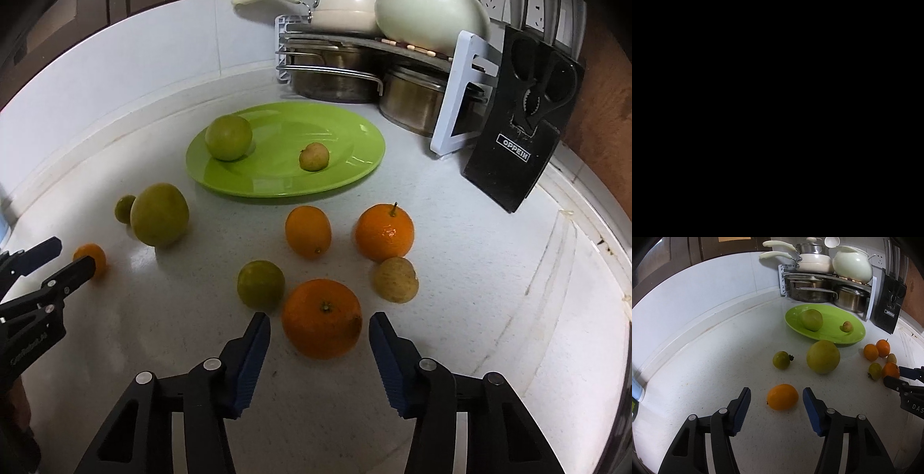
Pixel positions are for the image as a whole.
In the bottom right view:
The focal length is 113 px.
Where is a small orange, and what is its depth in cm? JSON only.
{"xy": [782, 397], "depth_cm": 12.3}
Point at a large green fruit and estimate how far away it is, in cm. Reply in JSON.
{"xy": [812, 320], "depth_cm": 21.7}
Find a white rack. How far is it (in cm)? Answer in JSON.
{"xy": [825, 276], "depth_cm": 28.3}
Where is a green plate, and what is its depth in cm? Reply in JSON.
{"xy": [832, 335], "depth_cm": 22.9}
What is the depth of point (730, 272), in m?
0.287
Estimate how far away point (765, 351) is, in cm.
22.0
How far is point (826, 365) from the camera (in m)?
0.142
